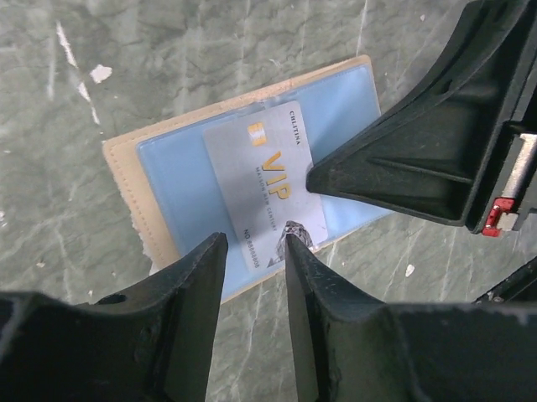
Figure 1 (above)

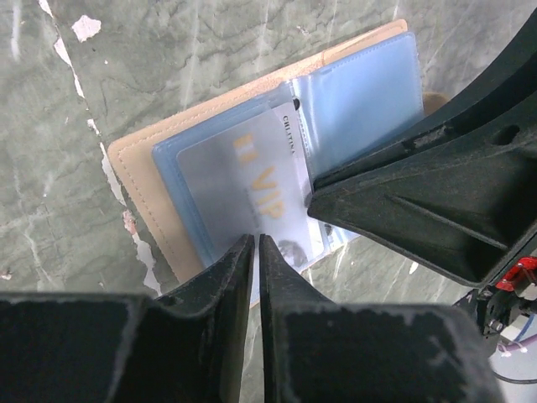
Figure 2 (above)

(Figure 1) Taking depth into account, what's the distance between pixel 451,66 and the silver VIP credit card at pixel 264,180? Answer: Estimated: 109 mm.
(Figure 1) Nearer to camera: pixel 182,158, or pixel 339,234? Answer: Pixel 182,158, by the look of it.
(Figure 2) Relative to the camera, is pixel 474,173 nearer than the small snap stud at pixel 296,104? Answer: yes
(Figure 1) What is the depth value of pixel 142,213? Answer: It's roughly 161 mm from the lens.
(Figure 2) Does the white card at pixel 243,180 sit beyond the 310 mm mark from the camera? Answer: no
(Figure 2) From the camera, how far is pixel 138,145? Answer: It's about 123 mm away.
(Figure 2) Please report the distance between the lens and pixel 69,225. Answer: 119 mm, roughly.
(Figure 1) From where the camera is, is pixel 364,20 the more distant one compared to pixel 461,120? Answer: yes
